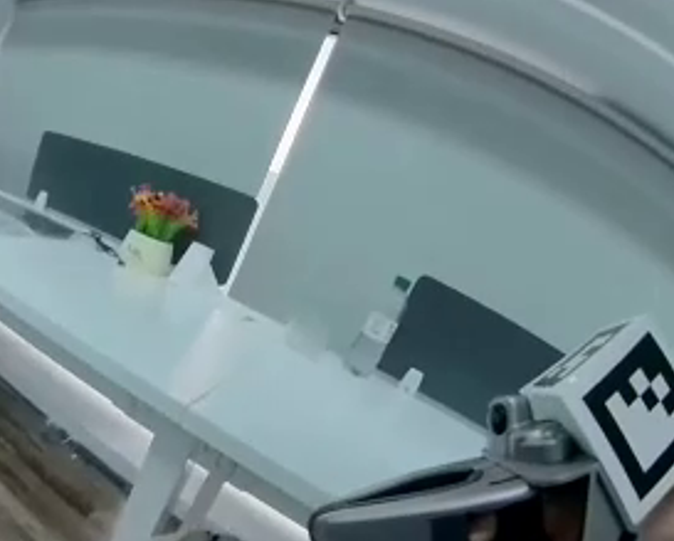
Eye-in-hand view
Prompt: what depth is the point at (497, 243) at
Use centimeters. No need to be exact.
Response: 114 cm.

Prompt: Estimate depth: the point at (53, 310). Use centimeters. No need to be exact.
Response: 35 cm.

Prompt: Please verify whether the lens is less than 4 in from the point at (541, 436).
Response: No.

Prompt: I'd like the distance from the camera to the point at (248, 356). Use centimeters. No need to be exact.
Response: 54 cm.

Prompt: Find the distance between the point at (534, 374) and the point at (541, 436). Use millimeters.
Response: 765 mm.

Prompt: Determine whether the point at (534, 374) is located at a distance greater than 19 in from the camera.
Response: Yes.

